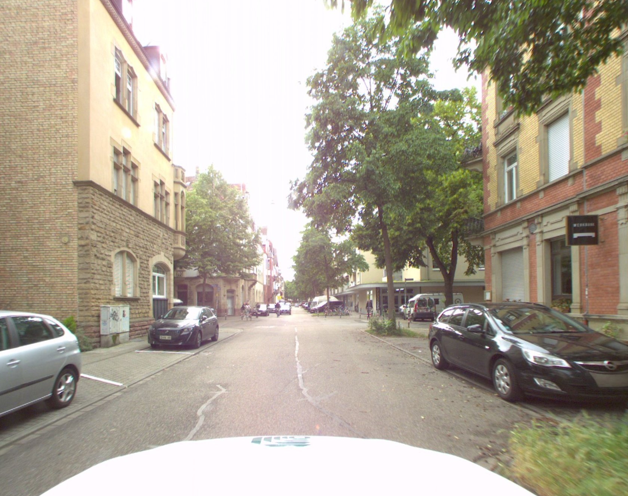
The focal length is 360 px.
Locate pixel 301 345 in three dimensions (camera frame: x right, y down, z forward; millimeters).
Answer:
(-476, 3355, 12218)

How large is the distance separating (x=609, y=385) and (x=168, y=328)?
35.2ft

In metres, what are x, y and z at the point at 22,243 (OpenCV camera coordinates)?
(-9.61, -0.17, 11.06)

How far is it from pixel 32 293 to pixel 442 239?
29.0m

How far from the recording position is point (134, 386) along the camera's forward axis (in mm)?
6295

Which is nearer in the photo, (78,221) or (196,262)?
(78,221)

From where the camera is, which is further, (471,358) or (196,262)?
(196,262)

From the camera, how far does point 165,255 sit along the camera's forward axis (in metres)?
17.8

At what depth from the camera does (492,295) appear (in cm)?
1605

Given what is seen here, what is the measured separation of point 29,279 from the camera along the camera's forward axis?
1089 centimetres

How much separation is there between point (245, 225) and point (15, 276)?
21991mm

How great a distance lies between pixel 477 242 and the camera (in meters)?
17.6

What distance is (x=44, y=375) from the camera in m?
4.36

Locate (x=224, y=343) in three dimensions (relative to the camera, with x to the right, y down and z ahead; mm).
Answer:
(-3601, 3696, 13622)

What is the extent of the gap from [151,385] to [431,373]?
18.6 feet

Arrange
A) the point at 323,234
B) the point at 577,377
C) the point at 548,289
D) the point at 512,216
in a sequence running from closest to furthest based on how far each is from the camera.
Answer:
1. the point at 577,377
2. the point at 548,289
3. the point at 512,216
4. the point at 323,234

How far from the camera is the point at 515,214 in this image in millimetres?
14913

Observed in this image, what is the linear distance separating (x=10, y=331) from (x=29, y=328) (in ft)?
2.88

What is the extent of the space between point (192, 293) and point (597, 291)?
3745cm

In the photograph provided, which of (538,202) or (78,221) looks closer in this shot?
(78,221)

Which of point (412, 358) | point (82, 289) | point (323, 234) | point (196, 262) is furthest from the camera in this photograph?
point (323, 234)

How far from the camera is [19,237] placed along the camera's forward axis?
11.1 meters

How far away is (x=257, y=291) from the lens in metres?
59.8
